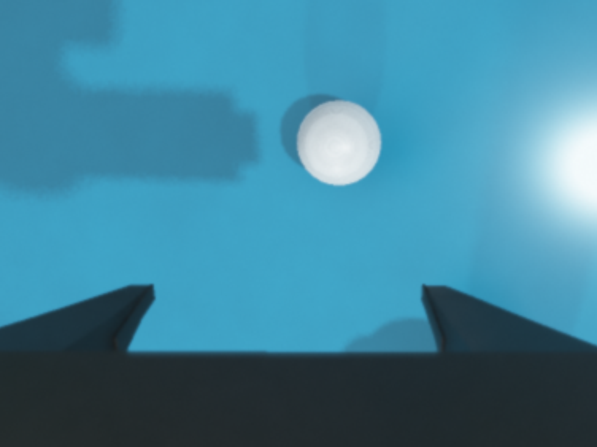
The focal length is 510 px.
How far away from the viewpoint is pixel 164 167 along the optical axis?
0.30 m

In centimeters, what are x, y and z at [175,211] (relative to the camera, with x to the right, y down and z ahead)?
(-7.3, -0.7, 30.6)

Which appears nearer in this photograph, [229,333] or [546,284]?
[546,284]

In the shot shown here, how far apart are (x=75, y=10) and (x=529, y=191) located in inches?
10.63

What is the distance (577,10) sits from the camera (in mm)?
244

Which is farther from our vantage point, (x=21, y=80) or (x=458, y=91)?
(x=21, y=80)

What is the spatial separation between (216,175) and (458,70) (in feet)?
0.48

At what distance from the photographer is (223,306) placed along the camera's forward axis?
31.6 cm

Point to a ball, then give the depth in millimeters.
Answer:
[338, 143], 238 millimeters

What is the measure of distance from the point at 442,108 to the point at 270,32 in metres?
0.10

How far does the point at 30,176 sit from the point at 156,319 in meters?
0.12

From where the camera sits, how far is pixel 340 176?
0.25m

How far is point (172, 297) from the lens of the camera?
1.051 ft

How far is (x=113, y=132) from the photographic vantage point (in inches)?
11.83

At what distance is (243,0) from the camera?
27.0 cm

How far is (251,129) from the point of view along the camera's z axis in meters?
0.29

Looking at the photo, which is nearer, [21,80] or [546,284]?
[546,284]

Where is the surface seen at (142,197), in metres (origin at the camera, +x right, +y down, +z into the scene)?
(-0.093, -0.016, 0.307)
